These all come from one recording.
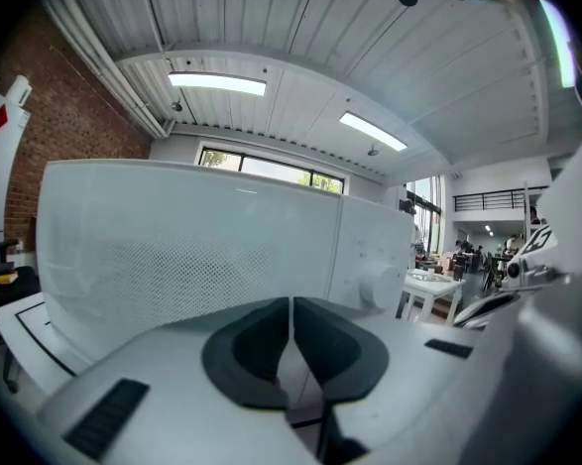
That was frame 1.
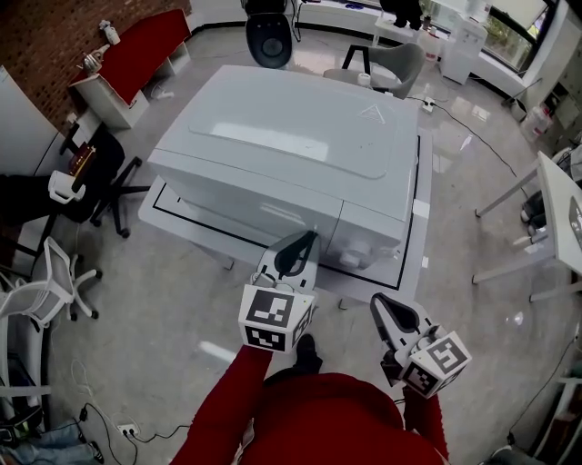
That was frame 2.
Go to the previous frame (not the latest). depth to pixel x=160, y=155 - 2.3 m
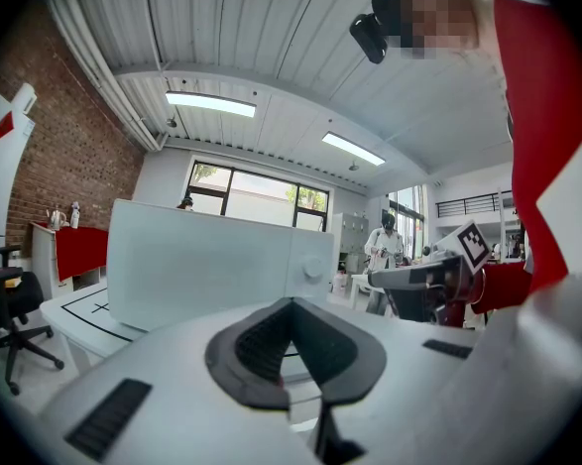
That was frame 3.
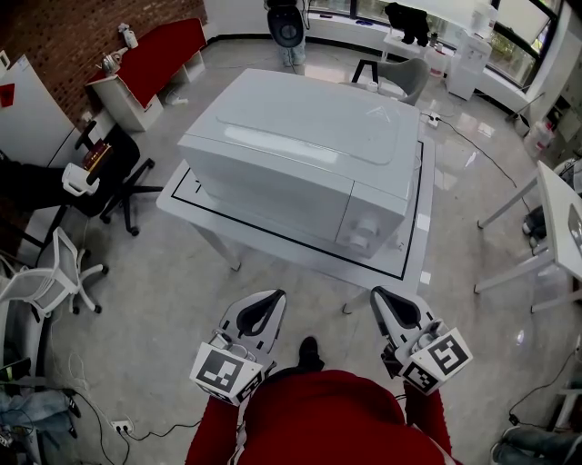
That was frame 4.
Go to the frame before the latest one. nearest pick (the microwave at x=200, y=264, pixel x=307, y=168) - the microwave at x=200, y=264
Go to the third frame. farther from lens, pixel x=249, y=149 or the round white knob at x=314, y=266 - pixel x=249, y=149
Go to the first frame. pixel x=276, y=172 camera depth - 3.3 m
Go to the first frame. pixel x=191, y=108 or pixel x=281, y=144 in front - pixel x=191, y=108
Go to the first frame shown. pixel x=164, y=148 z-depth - 2.3 m
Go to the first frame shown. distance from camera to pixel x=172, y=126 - 2.1 m
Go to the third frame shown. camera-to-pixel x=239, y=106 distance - 1.4 m
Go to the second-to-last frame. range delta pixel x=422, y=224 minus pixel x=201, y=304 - 5.1 m
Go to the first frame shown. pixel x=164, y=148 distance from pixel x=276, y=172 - 2.5 m
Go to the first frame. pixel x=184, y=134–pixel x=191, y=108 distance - 0.7 m
